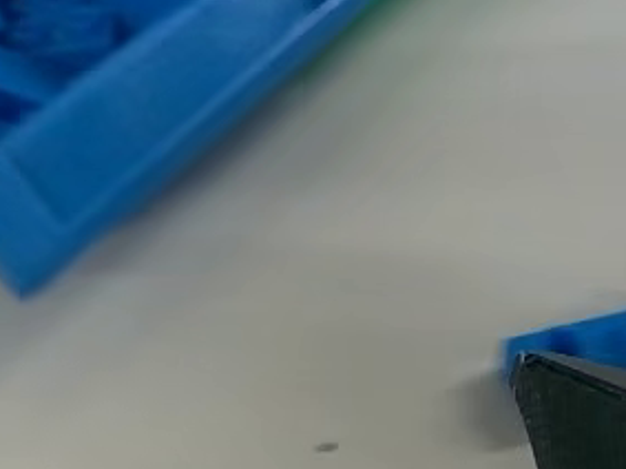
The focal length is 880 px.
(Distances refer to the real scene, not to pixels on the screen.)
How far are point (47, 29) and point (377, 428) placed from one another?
6.66 inches

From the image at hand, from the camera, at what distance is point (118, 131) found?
19.4 cm

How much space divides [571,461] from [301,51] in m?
0.15

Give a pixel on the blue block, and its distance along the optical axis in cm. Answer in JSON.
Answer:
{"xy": [602, 341], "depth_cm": 18.0}

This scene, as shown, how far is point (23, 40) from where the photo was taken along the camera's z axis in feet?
0.88

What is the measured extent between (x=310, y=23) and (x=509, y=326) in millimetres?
91

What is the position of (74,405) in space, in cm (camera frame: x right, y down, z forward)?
(-5.2, 3.7, 18.3)

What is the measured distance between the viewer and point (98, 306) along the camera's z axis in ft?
0.67

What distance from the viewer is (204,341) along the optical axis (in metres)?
0.19

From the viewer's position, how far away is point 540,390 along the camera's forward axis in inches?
3.97

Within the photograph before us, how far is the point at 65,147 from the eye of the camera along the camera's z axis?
0.610 ft

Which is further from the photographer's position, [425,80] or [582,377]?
[425,80]

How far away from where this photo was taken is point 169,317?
200 millimetres

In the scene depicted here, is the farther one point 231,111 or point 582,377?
point 231,111

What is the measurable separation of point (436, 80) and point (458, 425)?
0.12m

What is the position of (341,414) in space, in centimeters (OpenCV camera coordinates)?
(0.6, 3.6, 17.6)

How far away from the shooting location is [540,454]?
101mm
